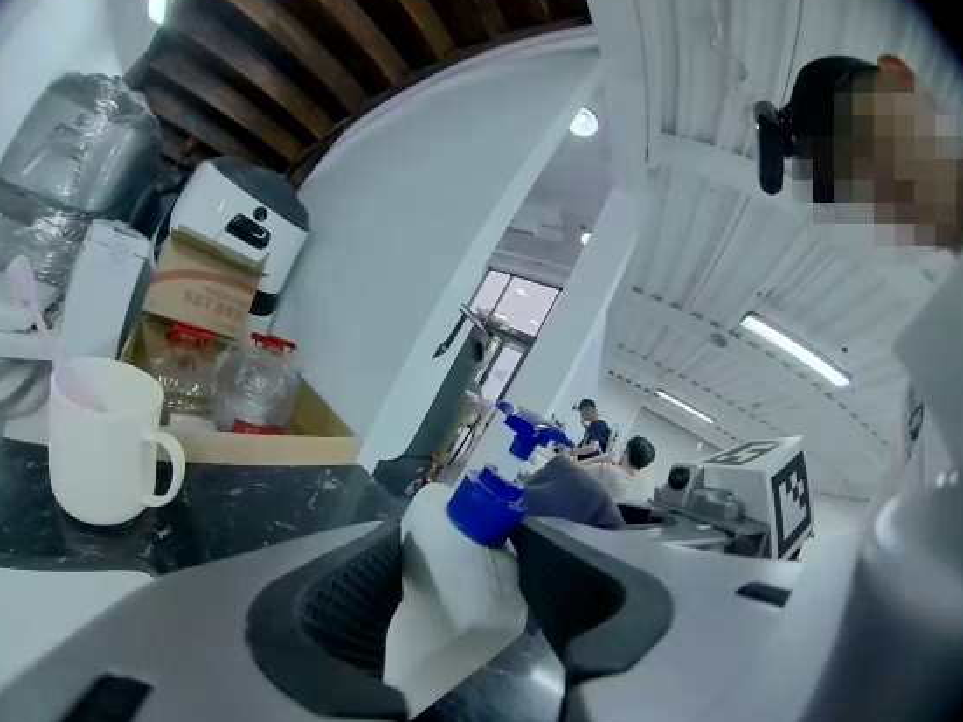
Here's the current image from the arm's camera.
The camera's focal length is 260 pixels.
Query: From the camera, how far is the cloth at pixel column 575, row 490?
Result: Maybe 12.9 cm.
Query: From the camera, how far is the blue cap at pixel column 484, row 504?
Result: Maybe 9.4 cm.
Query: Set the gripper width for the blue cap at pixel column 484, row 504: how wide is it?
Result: roughly 2.7 cm
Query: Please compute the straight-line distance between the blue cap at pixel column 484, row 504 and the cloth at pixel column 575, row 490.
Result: Best guess: 6.4 cm.
